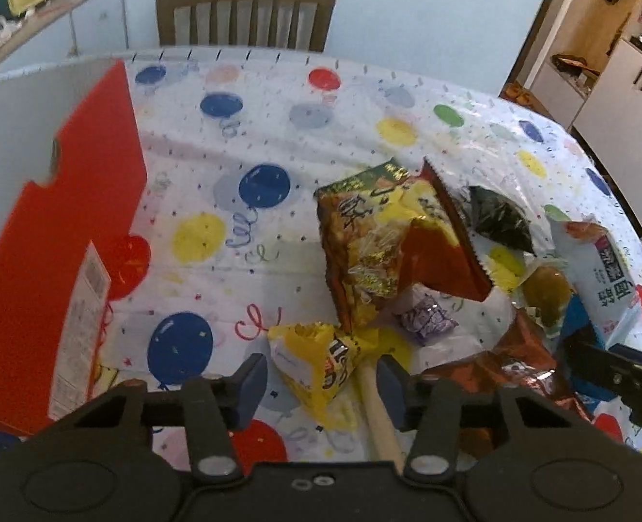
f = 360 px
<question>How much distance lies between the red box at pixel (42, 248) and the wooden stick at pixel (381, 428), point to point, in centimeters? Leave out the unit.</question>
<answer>18.7</answer>
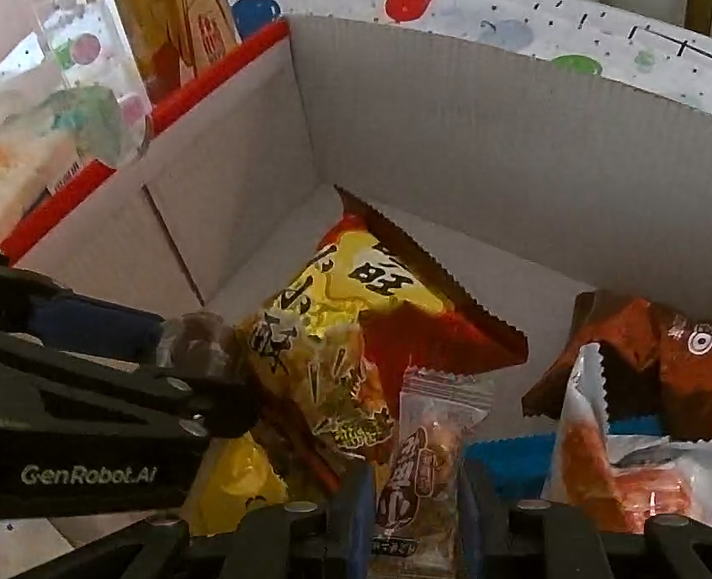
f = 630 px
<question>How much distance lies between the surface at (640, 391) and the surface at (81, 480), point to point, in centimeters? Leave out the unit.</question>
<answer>17.4</answer>
